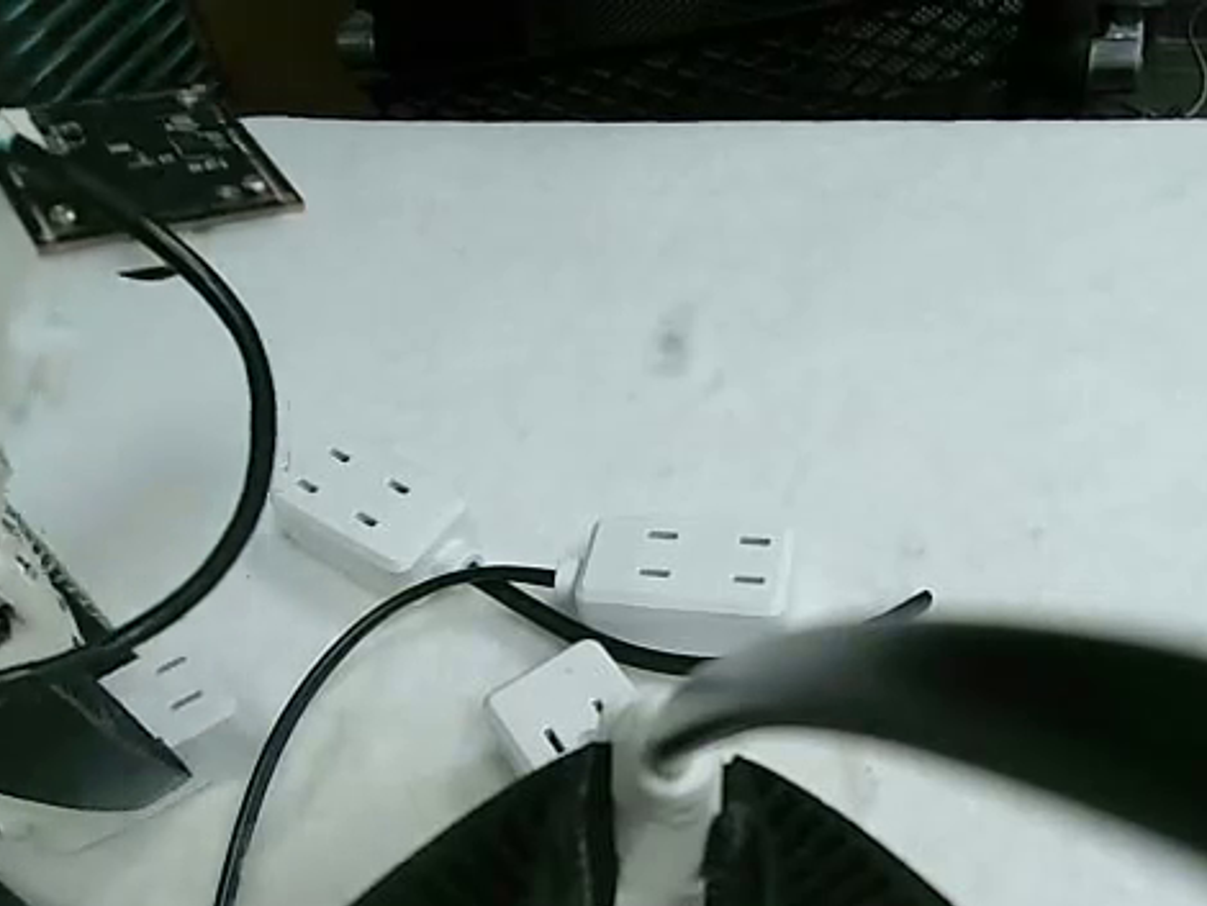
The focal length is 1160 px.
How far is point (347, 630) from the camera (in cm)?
28.7
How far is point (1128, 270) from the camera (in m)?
0.344
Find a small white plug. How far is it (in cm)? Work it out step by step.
Pixel: (553, 707)
Edge pixels: (502, 739), (619, 671)
Apparent span = √((619 − 502)² + (739 − 671)²) = 135 px
Real span ≈ 2.9 cm
Depth = focal length × real span / apparent span = 1160 × 2.9 / 135 = 24.9 cm
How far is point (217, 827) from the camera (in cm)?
26.3
